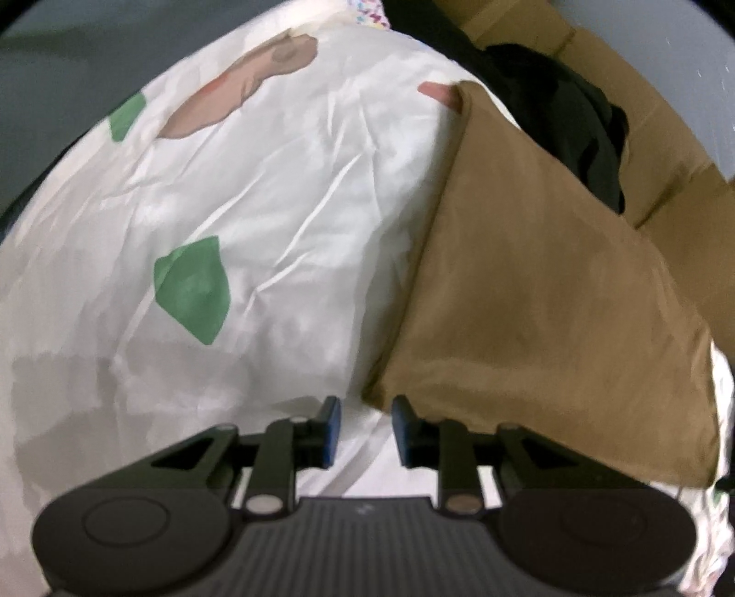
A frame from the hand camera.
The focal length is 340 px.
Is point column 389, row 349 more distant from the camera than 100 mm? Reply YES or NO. YES
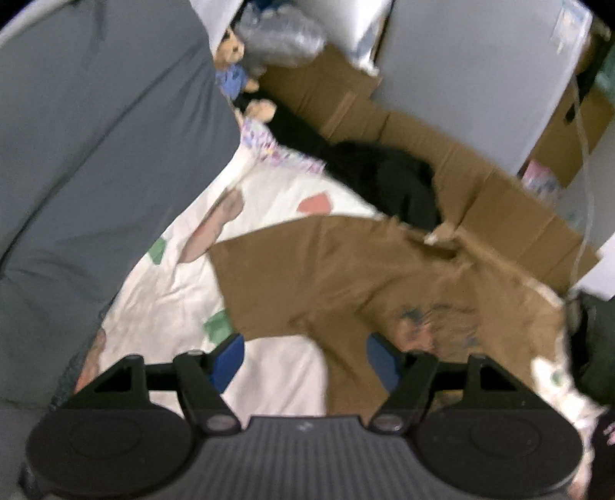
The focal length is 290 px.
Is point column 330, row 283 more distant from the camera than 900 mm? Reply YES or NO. NO
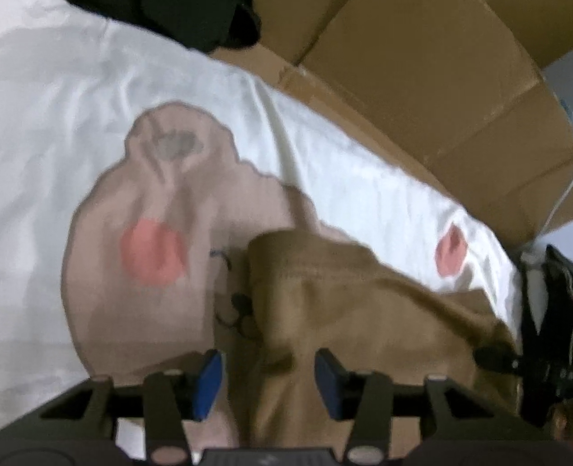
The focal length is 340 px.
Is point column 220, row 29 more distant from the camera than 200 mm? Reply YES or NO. YES
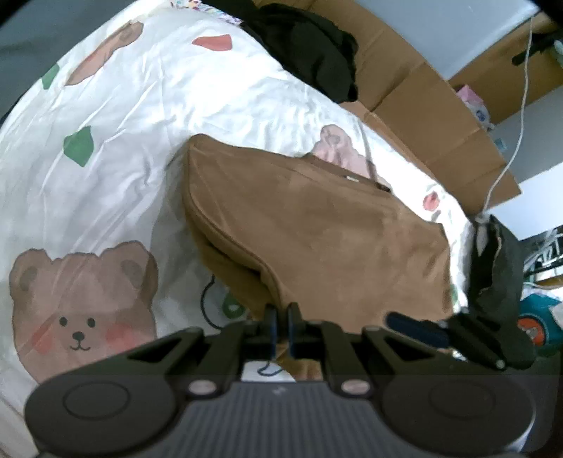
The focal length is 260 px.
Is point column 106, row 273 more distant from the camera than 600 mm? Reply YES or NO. NO
